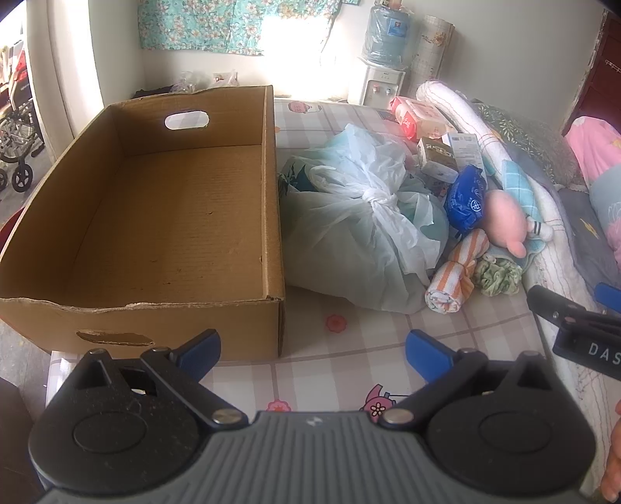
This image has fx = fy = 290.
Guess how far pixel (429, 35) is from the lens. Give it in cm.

around 128.2 cm

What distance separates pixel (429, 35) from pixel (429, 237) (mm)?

around 1830 mm

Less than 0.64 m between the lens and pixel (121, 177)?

yes

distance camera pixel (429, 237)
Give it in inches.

around 10.7 in

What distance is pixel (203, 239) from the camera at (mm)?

around 334 mm

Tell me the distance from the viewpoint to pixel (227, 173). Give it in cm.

around 41.2 cm

